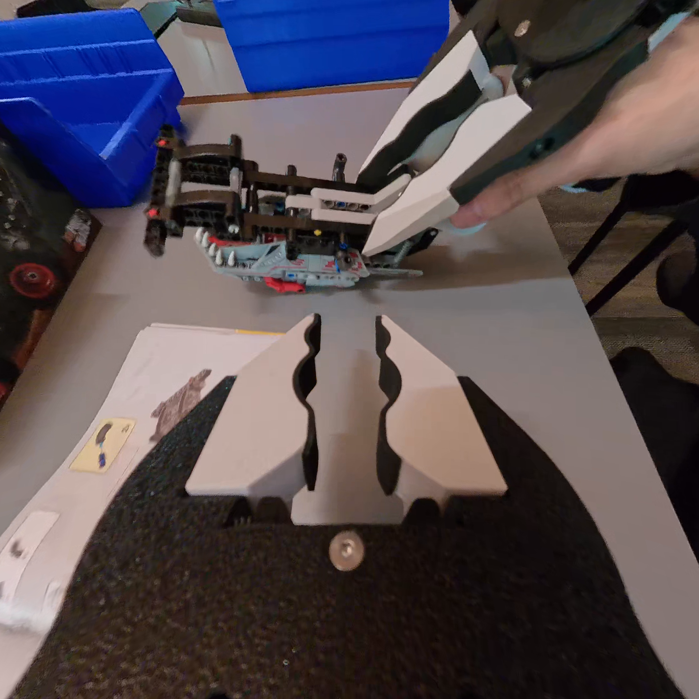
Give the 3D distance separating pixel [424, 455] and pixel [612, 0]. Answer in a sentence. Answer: Pixel [612, 0] lies at a distance from pixel [424, 455] of about 167 mm.
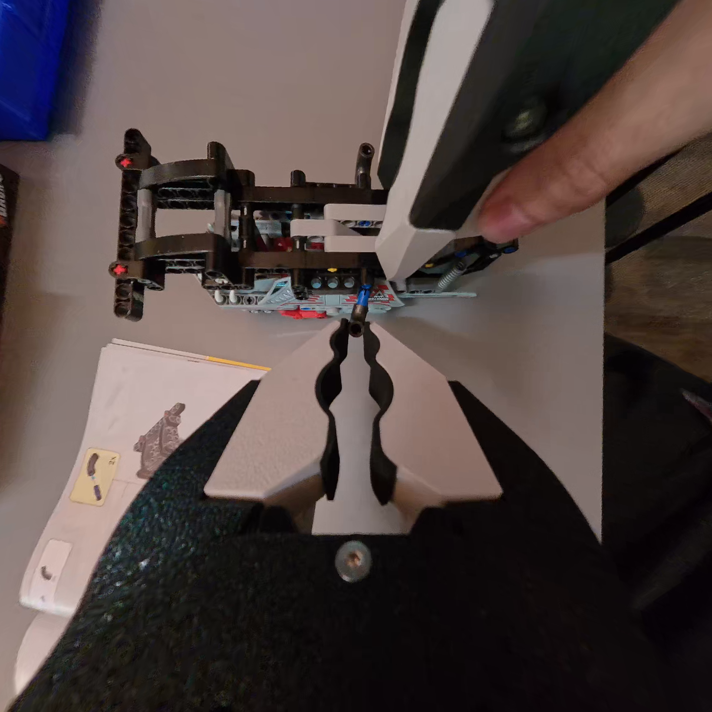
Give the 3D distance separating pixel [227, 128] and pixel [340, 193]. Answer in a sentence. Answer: Pixel [340, 193] lies at a distance from pixel [227, 128] of about 160 mm.
